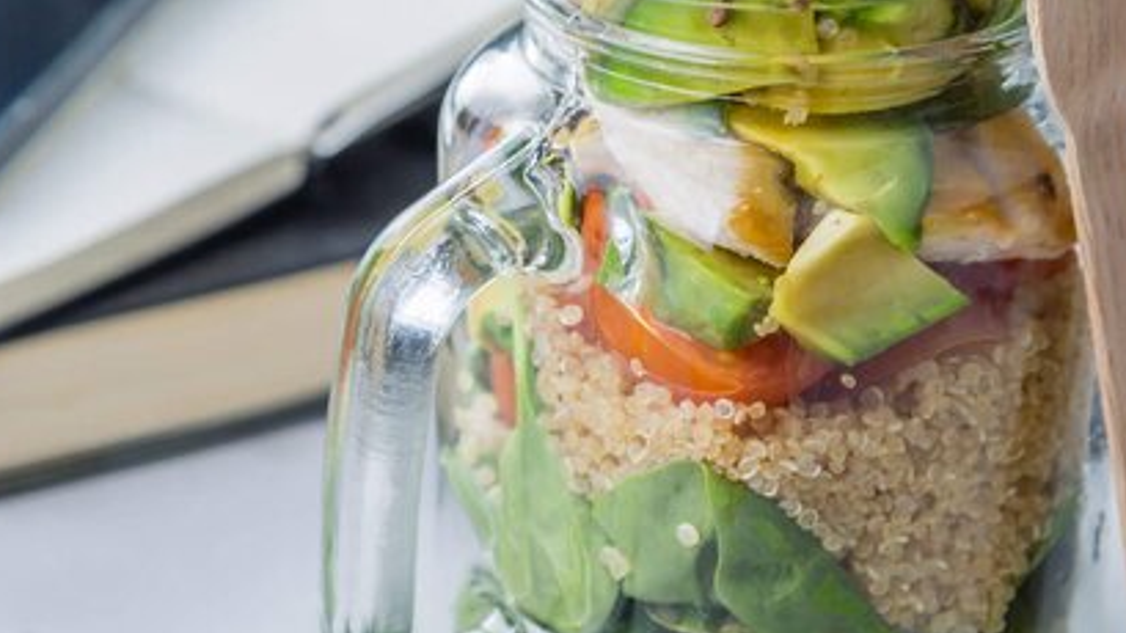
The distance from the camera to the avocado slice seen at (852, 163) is 50.3 cm.
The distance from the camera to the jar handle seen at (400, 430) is 53.0 cm.
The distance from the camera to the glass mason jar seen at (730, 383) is 51.3 cm.
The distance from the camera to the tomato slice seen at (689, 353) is 51.4 cm.
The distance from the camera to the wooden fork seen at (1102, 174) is 51.1 cm.
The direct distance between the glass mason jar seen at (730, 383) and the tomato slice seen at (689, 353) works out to 0.7 cm.
